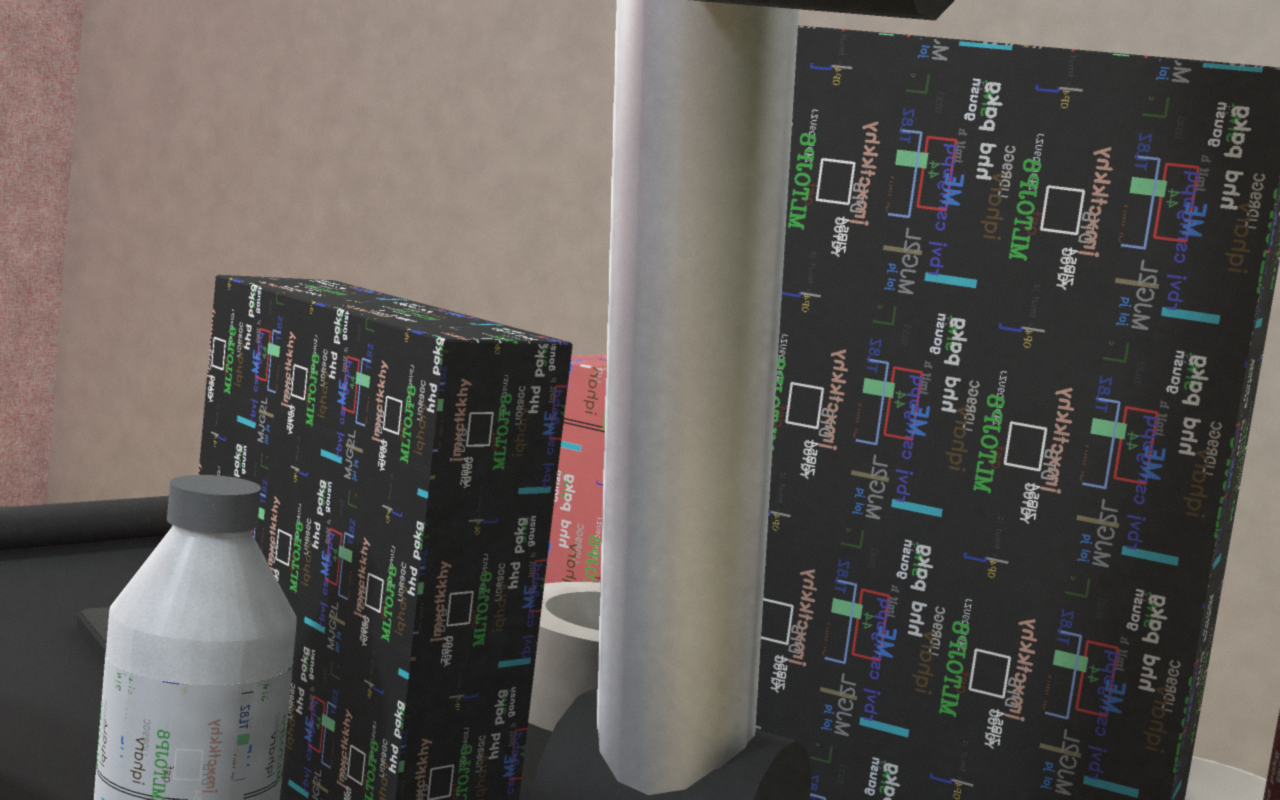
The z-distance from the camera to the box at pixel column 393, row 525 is 608 millimeters.
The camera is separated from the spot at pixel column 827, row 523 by 639 millimeters.
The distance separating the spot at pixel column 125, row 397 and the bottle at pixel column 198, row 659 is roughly 3877 millimeters.
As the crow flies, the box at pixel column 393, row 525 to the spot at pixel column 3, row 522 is 485 millimeters.
